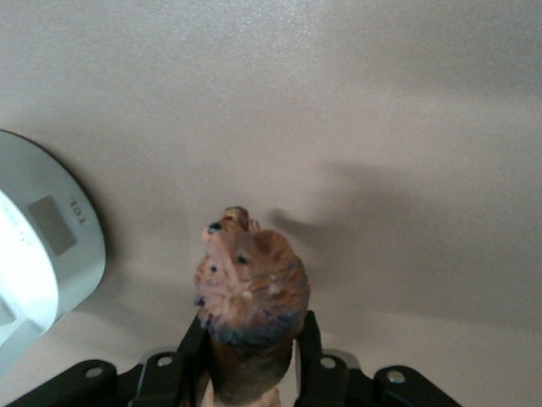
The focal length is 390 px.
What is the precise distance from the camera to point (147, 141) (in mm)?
186

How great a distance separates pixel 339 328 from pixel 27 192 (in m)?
0.166

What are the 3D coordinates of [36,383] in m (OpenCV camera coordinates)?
(-0.185, 0.142, 0.310)

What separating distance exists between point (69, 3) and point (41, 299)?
0.144m

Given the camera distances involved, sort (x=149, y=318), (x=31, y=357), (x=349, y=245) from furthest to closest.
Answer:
(x=31, y=357), (x=149, y=318), (x=349, y=245)

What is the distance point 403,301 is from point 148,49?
161 millimetres

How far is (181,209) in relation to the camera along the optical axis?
0.196 metres

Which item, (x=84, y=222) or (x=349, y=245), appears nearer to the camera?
(x=349, y=245)

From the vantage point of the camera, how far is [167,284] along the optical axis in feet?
0.726

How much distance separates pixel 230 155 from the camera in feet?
0.577

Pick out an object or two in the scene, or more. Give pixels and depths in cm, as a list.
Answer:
- lion statue (248,281): 10.5 cm

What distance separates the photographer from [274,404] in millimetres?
143

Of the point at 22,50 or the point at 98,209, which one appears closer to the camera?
the point at 22,50

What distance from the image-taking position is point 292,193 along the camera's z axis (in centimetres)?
17.5

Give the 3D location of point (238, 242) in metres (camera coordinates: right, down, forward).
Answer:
(-0.009, 0.011, 0.113)

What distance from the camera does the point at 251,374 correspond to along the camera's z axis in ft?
0.391

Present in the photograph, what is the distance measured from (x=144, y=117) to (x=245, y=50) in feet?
0.194

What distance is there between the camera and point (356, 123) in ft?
0.504
